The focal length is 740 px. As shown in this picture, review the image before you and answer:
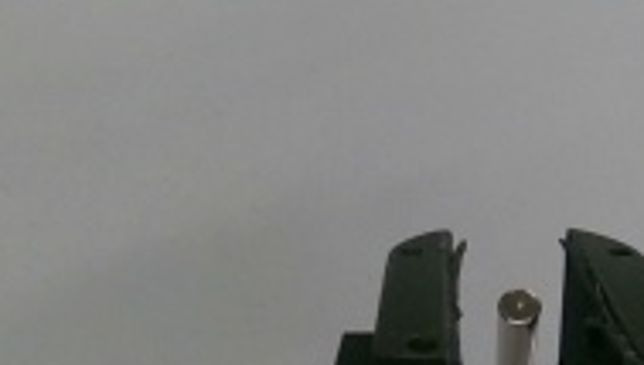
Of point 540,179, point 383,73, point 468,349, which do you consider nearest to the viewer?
point 468,349

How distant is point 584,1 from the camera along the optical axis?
21.3cm

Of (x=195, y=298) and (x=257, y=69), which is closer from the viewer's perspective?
(x=195, y=298)

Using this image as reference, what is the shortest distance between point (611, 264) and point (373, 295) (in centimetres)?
8.9

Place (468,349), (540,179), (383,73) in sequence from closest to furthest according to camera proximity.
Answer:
(468,349) < (540,179) < (383,73)

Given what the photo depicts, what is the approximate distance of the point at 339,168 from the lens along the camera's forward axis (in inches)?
7.50

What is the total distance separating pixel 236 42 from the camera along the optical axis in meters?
0.21

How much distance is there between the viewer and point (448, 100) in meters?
0.20

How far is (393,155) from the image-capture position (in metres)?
0.19

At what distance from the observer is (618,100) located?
0.639 ft

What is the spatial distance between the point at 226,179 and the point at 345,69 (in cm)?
4.5

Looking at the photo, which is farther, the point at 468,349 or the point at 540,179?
the point at 540,179

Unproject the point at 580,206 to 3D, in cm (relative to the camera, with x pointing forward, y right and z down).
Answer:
(18.0, 6.5, 0.6)

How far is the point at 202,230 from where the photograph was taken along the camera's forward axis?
0.606ft

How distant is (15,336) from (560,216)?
0.13 m

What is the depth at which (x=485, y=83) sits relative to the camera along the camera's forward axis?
0.658 feet

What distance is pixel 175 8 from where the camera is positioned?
22.1 centimetres

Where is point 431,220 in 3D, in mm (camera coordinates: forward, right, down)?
(181, 27, 9)

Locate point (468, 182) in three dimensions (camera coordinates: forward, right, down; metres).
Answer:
(0.186, 0.037, 0.000)

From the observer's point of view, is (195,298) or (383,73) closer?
(195,298)

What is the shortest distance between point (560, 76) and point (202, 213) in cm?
10.2

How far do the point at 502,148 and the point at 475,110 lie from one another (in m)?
0.01
